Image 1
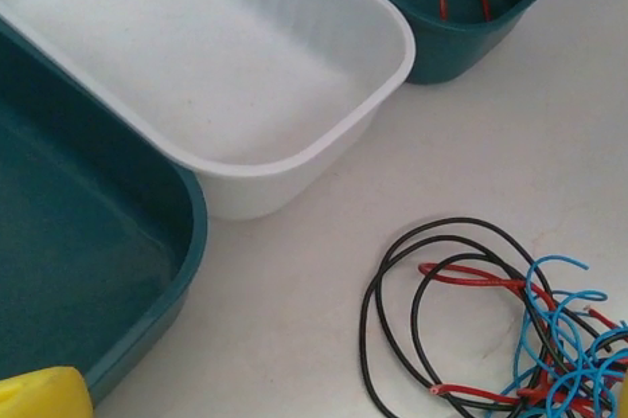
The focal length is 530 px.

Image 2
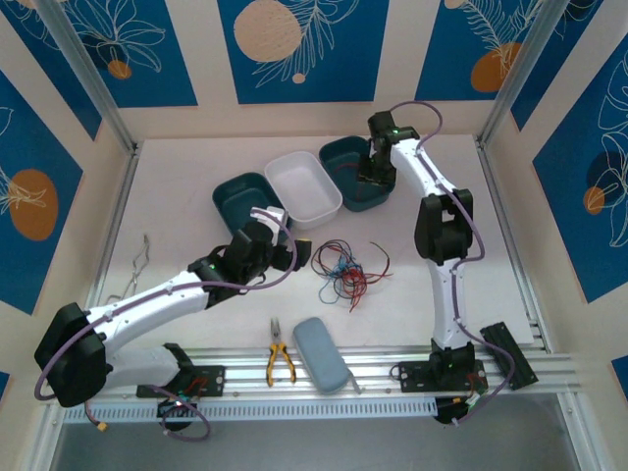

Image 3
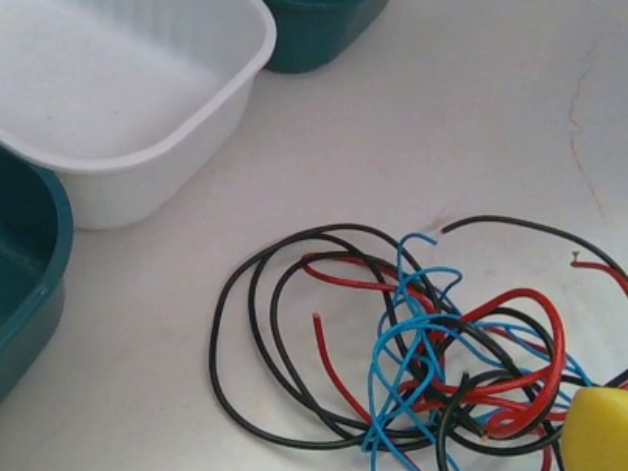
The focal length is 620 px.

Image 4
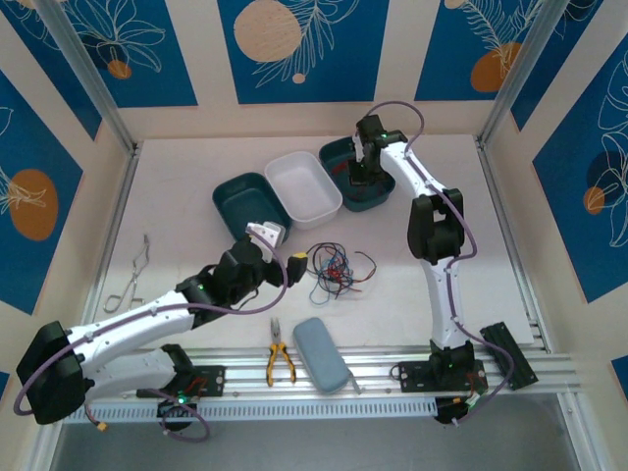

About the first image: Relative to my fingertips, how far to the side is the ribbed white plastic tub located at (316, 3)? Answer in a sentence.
Centering the tool tip on the ribbed white plastic tub located at (316, 3) calls for a sideways translation of 2.1 centimetres to the left.
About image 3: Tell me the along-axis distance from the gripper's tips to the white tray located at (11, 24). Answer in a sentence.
The forward distance from the fingertips along the gripper's axis to the white tray located at (11, 24) is 32.9 centimetres.
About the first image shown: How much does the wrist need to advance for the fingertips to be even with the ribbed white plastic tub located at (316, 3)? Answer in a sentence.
Moving straight along its axis, the tool tip reaches the level of the ribbed white plastic tub located at (316, 3) after 28.3 centimetres.
